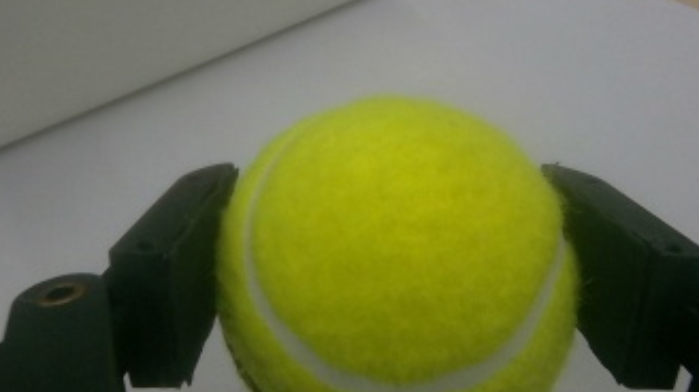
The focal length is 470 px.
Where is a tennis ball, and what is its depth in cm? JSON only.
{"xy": [397, 273], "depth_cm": 6.8}
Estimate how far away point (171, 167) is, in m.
0.207
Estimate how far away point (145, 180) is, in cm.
20.2
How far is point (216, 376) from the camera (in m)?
0.148
